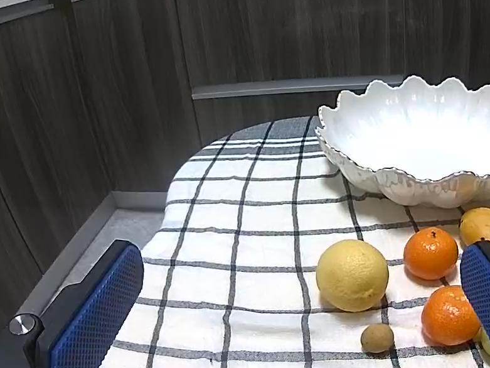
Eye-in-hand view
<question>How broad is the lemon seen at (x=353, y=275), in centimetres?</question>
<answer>5 cm</answer>
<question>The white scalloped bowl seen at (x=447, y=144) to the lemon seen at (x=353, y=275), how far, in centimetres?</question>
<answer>31 cm</answer>
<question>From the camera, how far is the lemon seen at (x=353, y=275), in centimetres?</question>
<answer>26 cm</answer>
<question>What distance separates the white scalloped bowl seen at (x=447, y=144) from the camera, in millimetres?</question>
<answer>501 mm</answer>
